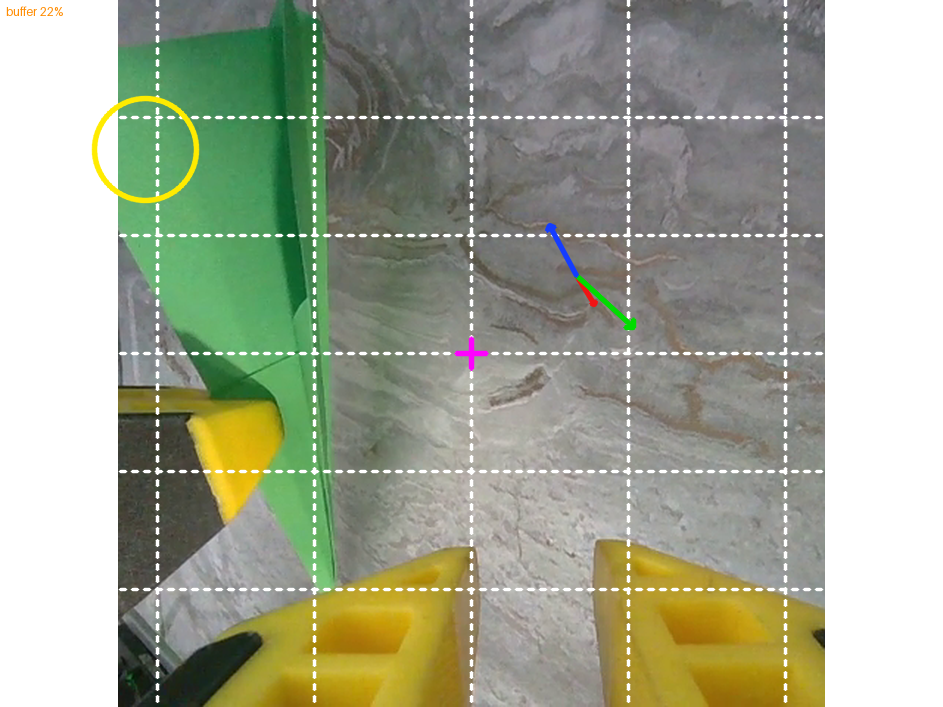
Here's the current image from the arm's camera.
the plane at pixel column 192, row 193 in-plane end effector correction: Left 9.6 cm, up 4.4 cm.
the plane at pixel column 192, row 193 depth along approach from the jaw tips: 9.5 cm.
